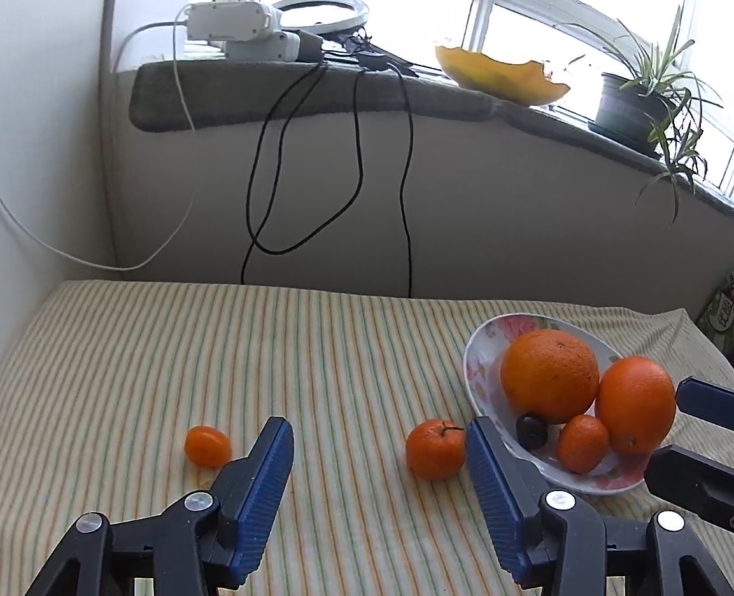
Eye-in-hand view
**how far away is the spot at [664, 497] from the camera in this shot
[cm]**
8.8cm

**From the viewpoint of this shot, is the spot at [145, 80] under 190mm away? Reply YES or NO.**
NO

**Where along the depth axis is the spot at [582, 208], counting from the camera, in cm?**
50.1cm

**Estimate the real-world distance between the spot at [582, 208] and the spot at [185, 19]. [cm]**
61.1cm

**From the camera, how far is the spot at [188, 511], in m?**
0.067m

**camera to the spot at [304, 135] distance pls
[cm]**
40.2cm

